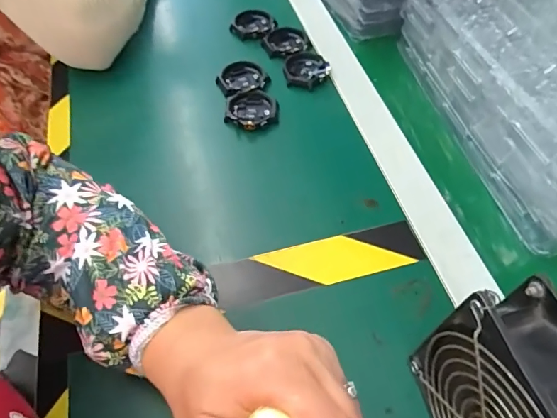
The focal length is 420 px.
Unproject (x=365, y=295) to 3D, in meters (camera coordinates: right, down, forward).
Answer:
(0.068, 0.067, 0.325)

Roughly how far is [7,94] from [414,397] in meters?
0.693

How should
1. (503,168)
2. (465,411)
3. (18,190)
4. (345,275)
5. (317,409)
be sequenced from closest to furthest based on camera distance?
1. (317,409)
2. (465,411)
3. (18,190)
4. (345,275)
5. (503,168)

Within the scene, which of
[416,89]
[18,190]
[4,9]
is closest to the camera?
[18,190]

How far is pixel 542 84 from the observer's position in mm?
379

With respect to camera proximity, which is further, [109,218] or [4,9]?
[4,9]

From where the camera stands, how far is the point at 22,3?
1.332 ft

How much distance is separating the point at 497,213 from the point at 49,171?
373 millimetres

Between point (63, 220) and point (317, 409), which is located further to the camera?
point (63, 220)

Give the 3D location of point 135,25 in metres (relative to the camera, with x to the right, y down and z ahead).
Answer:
(-0.179, -0.229, 0.519)

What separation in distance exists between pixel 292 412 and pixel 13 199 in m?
0.210

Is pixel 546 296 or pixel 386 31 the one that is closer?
pixel 546 296

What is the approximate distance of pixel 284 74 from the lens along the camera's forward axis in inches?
18.39

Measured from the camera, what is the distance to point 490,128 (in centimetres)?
38.1

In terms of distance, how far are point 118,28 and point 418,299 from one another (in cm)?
43.6

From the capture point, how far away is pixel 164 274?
0.795 ft

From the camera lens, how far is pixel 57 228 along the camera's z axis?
0.263m

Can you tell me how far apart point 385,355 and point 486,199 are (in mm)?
195

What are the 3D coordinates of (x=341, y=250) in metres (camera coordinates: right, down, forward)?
(0.052, 0.034, 0.346)

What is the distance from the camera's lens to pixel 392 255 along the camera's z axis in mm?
343

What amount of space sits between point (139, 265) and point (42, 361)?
0.588 ft

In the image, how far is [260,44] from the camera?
19.91 inches

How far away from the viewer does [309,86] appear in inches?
18.12
